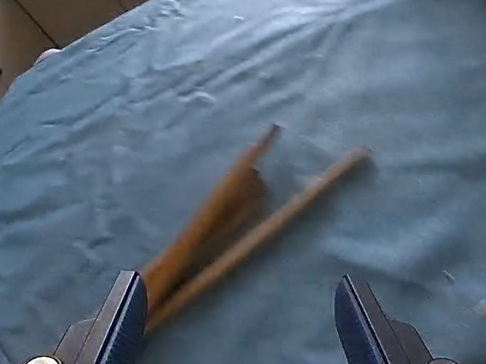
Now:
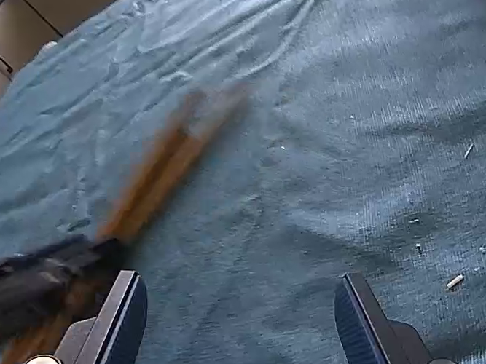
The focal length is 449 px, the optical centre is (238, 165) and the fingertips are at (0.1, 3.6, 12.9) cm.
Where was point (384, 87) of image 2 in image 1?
[411, 123]
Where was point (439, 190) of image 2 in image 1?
[466, 224]
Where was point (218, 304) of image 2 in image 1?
[255, 327]
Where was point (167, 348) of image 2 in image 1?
out of view
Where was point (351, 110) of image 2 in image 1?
[380, 144]
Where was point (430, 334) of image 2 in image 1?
[457, 350]
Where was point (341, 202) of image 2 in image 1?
[373, 232]
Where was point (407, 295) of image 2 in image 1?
[438, 319]
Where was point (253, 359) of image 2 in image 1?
out of view
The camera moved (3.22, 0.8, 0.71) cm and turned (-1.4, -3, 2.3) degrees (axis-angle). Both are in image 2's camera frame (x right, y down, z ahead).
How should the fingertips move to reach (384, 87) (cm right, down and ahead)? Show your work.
Match in image 1: (411, 123)
Lens distortion: too large to triangulate
Estimated depth ≈ 22.8 cm
Right of the camera ≈ 7.8 cm
Down from the camera ≈ -4.2 cm
Offset = (right, down, depth) − fingertips = (7.8, -4.2, 22.8) − (0.1, 3.6, 12.9) = (7.7, -7.8, 9.9) cm
Between the fingers? no
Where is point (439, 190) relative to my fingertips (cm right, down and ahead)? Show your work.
Match in image 1: (466, 224)
Lens distortion: too large to triangulate
Estimated depth ≈ 17.8 cm
Right of the camera ≈ 8.6 cm
Down from the camera ≈ 1.0 cm
Offset = (right, down, depth) − fingertips = (8.6, 1.0, 17.8) − (0.1, 3.6, 12.9) = (8.5, -2.6, 4.9) cm
Between the fingers? no
